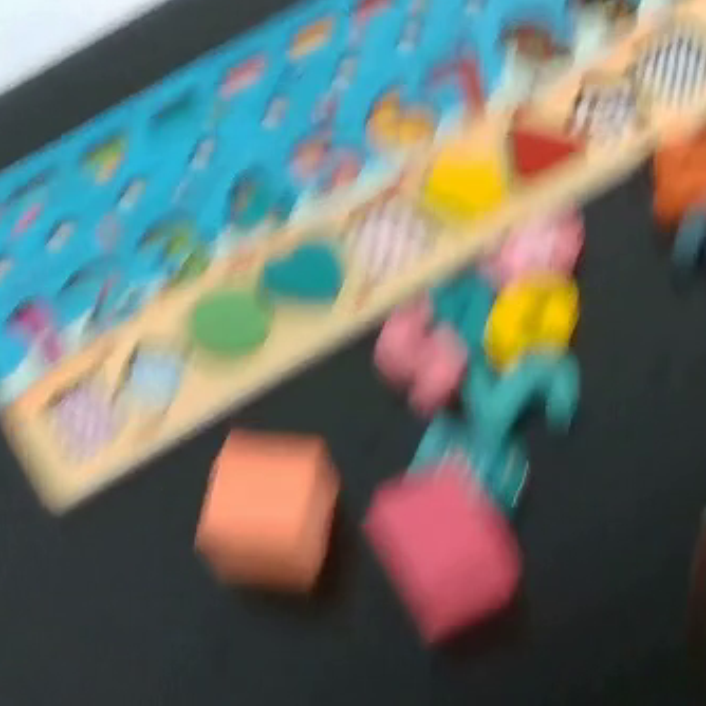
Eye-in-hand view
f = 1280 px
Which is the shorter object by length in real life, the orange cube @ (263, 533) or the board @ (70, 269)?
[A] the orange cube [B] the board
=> [A] the orange cube
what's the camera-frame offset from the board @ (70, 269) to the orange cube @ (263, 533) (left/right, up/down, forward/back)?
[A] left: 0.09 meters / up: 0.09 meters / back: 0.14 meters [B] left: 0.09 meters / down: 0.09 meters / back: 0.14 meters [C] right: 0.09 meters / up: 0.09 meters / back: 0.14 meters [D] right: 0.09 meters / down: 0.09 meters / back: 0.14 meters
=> [D] right: 0.09 meters / down: 0.09 meters / back: 0.14 meters
